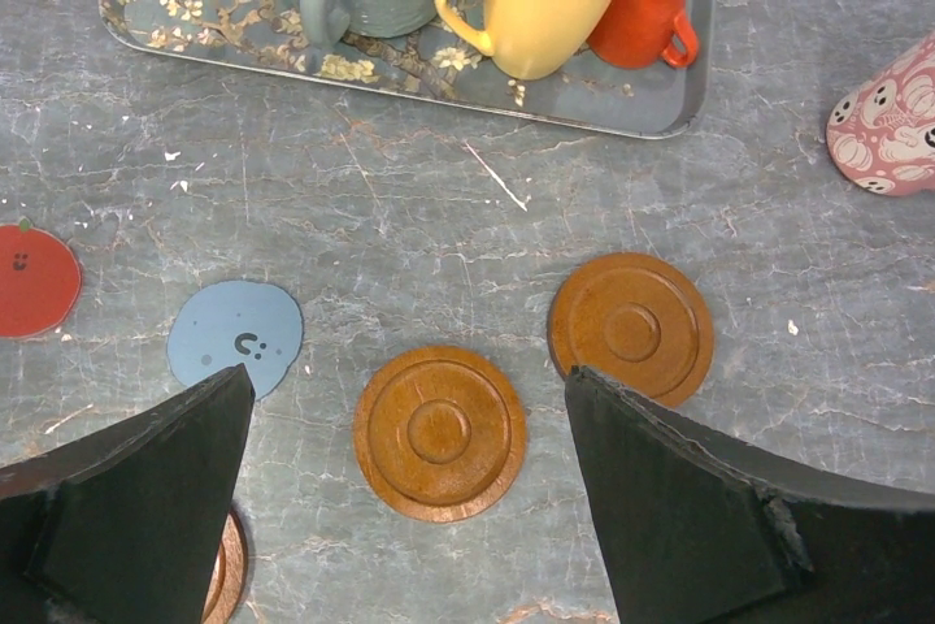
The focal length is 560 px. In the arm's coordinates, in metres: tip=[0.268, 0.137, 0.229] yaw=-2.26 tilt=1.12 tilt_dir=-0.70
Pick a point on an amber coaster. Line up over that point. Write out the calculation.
Amber coaster: pixel (440, 416)
Where the gripper would land: (403, 417)
Offset right in the picture ≈ 0.023 m
Offset up in the picture ≈ 0.001 m
Picture right, in the arm's axes = (cos(yaw), sin(yaw)) = (cos(-2.26), sin(-2.26)) = (-0.636, -0.772)
Picture up, in the arm's axes = (-sin(yaw), cos(yaw)) = (0.772, -0.636)
Move = offset right × picture right + offset up × picture up = 0.023 × (-0.636, -0.772) + 0.001 × (0.772, -0.636) = (-0.014, -0.018) m
New position = tip + move = (0.268, 0.137) + (-0.014, -0.018) = (0.254, 0.119) m
Length of the move = √((-0.014)² + (-0.018)²) = 0.023 m
Lined up already (within 0.02 m)? 0.023 ≥ 0.02, so no
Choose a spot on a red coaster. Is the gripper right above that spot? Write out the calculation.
Red coaster: pixel (16, 280)
Where the gripper would land: (403, 417)
Offset right in the picture ≈ -0.263 m
Offset up in the picture ≈ 0.090 m
Picture right, in the arm's axes = (cos(yaw), sin(yaw)) = (cos(-2.26), sin(-2.26)) = (-0.636, -0.772)
Picture up, in the arm's axes = (-sin(yaw), cos(yaw)) = (0.772, -0.636)
Move = offset right × picture right + offset up × picture up = -0.263 × (-0.636, -0.772) + 0.090 × (0.772, -0.636) = (0.237, 0.146) m
New position = tip + move = (0.268, 0.137) + (0.237, 0.146) = (0.505, 0.283) m
Length of the move = √(0.237² + 0.146²) = 0.278 m
Lined up (within 0.02 m)? 0.278 ≥ 0.02, so no
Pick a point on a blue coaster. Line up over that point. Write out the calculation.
Blue coaster: pixel (238, 325)
Where the gripper would land: (403, 417)
Offset right in the picture ≈ -0.110 m
Offset up in the picture ≈ 0.060 m
Picture right, in the arm's axes = (cos(yaw), sin(yaw)) = (cos(-2.26), sin(-2.26)) = (-0.636, -0.772)
Picture up, in the arm's axes = (-sin(yaw), cos(yaw)) = (0.772, -0.636)
Move = offset right × picture right + offset up × picture up = -0.110 × (-0.636, -0.772) + 0.060 × (0.772, -0.636) = (0.116, 0.047) m
New position = tip + move = (0.268, 0.137) + (0.116, 0.047) = (0.384, 0.184) m
Length of the move = √(0.116² + 0.047²) = 0.125 m
Lined up already (within 0.02 m)? 0.125 ≥ 0.02, so no
